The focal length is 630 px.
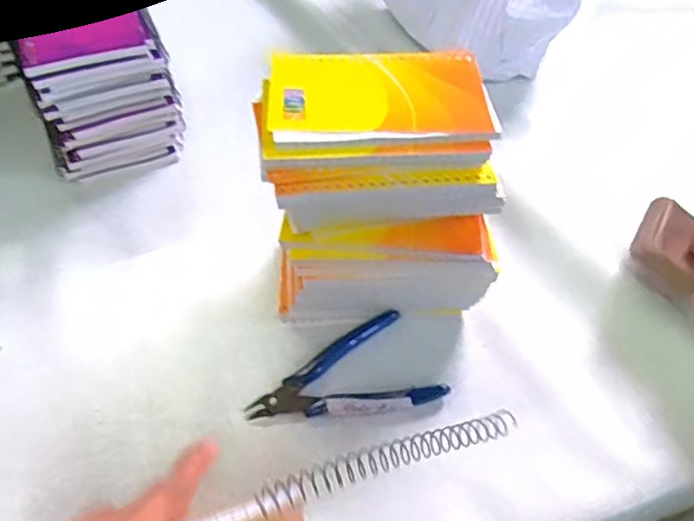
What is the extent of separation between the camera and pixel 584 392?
410mm

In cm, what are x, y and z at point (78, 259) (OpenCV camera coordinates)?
(-19.9, -0.1, 48.0)

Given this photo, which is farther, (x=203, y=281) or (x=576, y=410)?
(x=203, y=281)

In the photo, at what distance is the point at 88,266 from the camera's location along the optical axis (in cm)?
47.5

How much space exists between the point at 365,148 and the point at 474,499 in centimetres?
21.2

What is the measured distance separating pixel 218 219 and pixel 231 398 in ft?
0.507

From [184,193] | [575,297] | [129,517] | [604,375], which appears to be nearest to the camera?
[129,517]

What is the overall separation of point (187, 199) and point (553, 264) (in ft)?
0.969

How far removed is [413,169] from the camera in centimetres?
36.3

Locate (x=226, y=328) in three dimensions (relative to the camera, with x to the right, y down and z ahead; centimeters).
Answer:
(-8.3, 4.7, 44.1)

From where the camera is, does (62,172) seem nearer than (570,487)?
No

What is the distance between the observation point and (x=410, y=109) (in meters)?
0.370

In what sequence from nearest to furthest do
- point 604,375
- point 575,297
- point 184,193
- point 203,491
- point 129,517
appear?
point 129,517, point 203,491, point 604,375, point 575,297, point 184,193

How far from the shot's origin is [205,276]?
467 millimetres

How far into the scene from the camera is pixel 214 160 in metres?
0.540

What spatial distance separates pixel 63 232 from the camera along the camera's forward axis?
1.624 ft

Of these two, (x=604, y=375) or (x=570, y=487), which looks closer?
(x=570, y=487)

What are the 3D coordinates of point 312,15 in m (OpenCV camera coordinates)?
(-0.037, -0.266, 0.687)

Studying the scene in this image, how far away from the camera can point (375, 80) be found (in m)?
0.389

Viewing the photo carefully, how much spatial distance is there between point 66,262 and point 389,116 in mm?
270

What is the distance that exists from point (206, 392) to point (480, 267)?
19.4cm

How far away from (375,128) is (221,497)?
228mm

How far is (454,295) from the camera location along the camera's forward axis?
1.413 feet
